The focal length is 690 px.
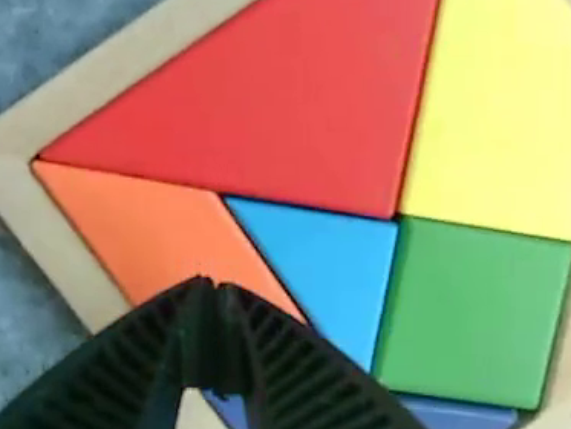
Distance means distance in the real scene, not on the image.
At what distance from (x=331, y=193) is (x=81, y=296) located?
52mm

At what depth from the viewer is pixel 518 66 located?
13.4cm

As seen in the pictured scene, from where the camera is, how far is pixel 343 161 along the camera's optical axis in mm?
133

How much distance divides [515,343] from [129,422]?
0.09 metres

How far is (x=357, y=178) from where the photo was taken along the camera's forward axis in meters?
0.13

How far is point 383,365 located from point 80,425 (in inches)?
2.70

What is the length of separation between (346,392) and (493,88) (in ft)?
0.23

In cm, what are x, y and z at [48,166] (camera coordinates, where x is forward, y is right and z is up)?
(12.8, -4.4, 0.9)

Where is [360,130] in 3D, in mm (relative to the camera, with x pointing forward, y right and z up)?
(132, 14, 16)

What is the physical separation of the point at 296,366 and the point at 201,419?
0.158ft

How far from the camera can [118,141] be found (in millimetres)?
128

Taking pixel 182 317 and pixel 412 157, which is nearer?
pixel 182 317

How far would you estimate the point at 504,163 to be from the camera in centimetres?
13.6

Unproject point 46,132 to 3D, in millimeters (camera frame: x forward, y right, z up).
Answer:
(127, -45, 15)

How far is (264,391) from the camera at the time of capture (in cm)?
9.6

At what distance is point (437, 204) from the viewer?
136 millimetres

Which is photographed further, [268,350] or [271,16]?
[271,16]

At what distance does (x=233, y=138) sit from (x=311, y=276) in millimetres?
31

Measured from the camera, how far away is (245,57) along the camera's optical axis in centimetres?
12.8

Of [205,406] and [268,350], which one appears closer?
[268,350]

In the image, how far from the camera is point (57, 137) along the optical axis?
12.7 cm
